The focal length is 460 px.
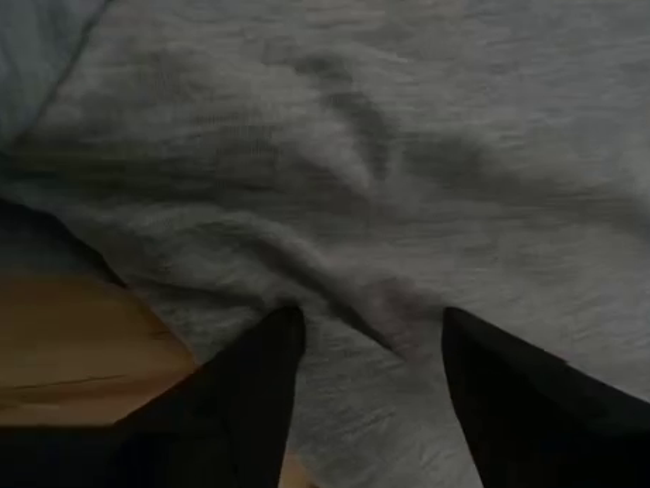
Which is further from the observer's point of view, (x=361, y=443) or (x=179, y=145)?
(x=361, y=443)

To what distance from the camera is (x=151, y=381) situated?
0.317 ft

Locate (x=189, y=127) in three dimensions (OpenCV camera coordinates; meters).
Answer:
(-0.026, -0.023, 0.089)

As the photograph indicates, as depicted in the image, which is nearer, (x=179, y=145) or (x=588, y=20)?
(x=179, y=145)

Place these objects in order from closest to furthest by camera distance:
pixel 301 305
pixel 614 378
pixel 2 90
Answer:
pixel 2 90 → pixel 301 305 → pixel 614 378

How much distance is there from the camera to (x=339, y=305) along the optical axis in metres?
0.106

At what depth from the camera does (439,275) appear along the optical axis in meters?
0.111

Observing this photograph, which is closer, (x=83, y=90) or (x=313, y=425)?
(x=83, y=90)

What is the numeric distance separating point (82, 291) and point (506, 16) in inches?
4.39

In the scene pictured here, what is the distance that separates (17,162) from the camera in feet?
0.281

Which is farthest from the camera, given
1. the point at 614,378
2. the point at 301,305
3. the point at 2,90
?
the point at 614,378

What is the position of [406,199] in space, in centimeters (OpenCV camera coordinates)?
(1.9, -1.0, 10.6)

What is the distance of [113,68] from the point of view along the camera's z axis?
0.086 metres

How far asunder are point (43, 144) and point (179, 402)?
5.7 centimetres

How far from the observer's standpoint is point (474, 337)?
0.085 metres

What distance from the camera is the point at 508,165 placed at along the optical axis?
112mm

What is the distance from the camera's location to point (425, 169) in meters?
0.106

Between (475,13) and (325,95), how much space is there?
41 millimetres

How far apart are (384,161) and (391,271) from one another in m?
0.026

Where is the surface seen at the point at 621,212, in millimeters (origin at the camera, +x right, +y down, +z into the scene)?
(82, -9, 124)

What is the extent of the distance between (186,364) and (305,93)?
2.47 inches

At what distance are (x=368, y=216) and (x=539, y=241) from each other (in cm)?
4.9

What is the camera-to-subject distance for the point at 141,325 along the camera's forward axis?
95 millimetres
